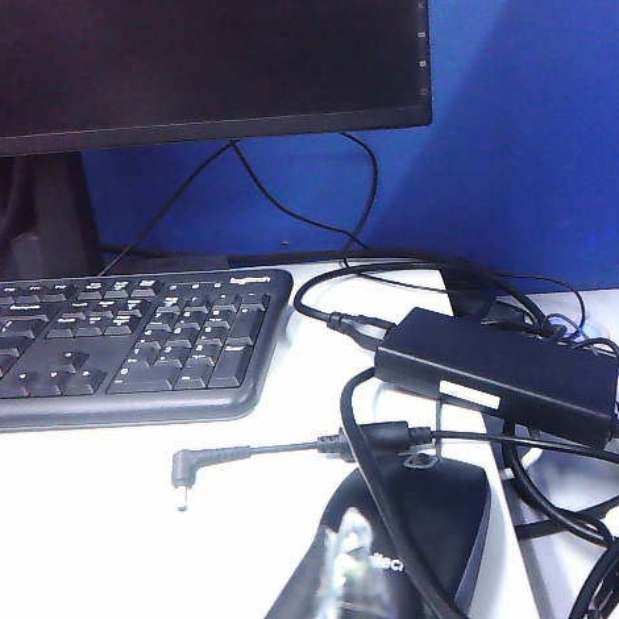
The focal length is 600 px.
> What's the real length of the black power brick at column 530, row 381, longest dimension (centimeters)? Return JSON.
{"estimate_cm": 13.2}
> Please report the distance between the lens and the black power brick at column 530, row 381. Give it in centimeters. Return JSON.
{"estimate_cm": 33.3}
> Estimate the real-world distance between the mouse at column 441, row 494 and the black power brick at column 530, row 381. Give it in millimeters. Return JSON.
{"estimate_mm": 121}
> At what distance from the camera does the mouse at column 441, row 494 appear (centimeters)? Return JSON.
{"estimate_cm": 23.0}
